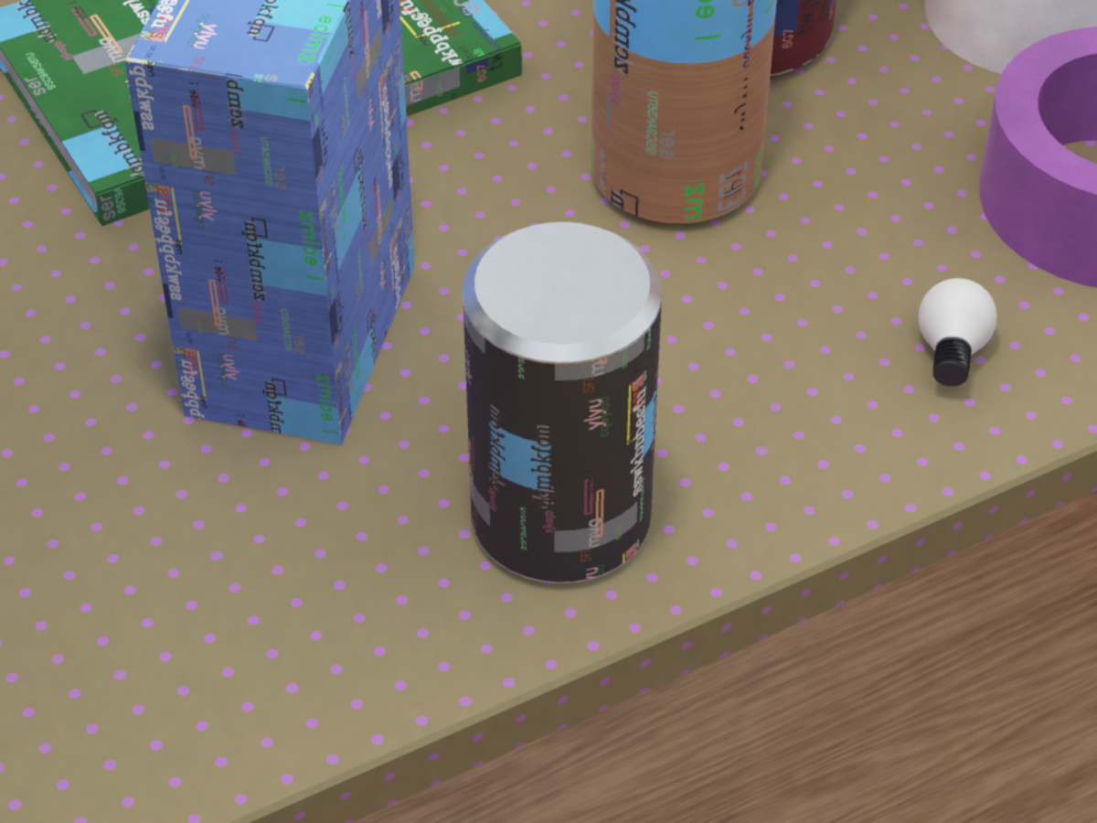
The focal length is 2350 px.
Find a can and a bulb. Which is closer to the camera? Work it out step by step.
Can: pixel (561, 399), depth ≈ 76.9 cm
Bulb: pixel (956, 326), depth ≈ 89.9 cm
Comparison: 76.9 < 89.9
Answer: can
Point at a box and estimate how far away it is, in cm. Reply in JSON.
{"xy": [276, 201], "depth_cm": 80.3}
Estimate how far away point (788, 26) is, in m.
1.013
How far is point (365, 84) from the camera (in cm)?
83.2
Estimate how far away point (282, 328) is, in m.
0.850
